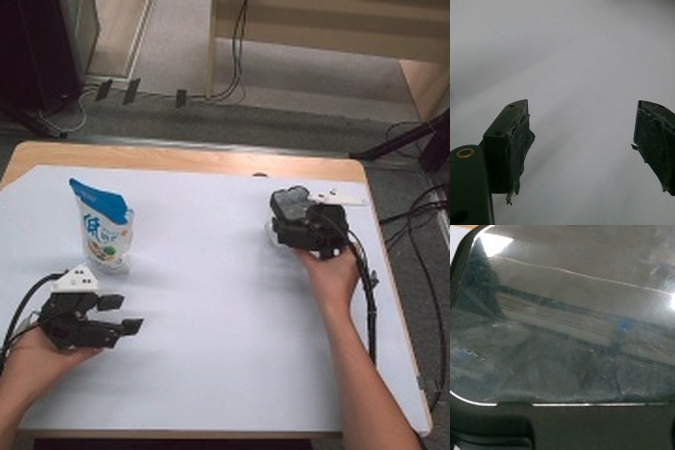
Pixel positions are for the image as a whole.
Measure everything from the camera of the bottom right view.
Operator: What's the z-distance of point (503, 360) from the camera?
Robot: 68 mm
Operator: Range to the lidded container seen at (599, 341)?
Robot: 72 mm
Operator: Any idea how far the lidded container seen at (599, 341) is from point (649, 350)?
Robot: 12 mm
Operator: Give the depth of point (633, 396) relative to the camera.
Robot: 62 mm
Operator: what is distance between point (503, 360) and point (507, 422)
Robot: 15 mm
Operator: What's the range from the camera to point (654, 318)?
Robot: 75 mm
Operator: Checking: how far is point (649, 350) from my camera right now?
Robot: 69 mm
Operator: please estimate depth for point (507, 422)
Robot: 59 mm
